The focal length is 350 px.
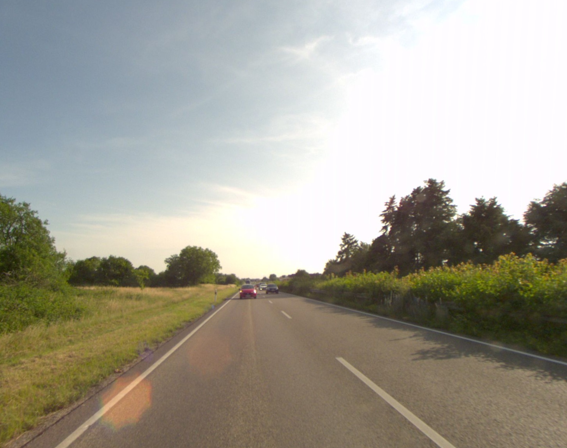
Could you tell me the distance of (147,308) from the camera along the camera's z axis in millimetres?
21289

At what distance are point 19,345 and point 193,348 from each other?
16.7 feet

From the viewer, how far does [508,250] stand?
39.7m

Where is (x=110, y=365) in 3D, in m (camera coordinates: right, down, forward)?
(-3.63, 2.93, 6.61)

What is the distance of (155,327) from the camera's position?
1312cm

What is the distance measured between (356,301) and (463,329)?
10.2m

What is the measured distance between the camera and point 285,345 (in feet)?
29.4

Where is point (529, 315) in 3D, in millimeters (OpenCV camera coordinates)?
(5516, 2143, 8427)

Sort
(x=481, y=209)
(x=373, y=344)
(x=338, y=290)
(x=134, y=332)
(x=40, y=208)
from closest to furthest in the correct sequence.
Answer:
(x=373, y=344) → (x=134, y=332) → (x=338, y=290) → (x=40, y=208) → (x=481, y=209)

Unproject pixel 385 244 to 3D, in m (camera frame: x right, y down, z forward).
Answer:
(17.86, 4.17, 66.43)

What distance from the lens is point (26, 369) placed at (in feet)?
21.8

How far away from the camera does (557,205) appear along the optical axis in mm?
38003

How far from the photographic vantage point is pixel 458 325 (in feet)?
34.6

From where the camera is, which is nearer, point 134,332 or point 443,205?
point 134,332

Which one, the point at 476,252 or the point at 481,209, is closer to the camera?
the point at 476,252

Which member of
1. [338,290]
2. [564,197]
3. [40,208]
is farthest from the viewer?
[564,197]

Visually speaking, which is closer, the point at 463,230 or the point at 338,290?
the point at 338,290

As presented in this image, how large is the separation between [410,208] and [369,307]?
4797 cm

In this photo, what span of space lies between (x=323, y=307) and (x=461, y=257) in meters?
32.4

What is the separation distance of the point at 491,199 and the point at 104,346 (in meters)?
48.9

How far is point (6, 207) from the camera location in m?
24.9

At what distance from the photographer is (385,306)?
609 inches

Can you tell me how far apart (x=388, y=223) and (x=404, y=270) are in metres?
10.9
